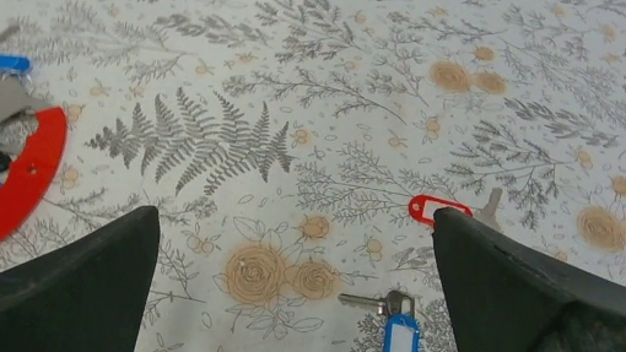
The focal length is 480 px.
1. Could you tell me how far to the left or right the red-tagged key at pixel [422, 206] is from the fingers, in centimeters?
Maybe 9.6 cm to the right.
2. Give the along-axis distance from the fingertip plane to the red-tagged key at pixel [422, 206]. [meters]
0.127 m.
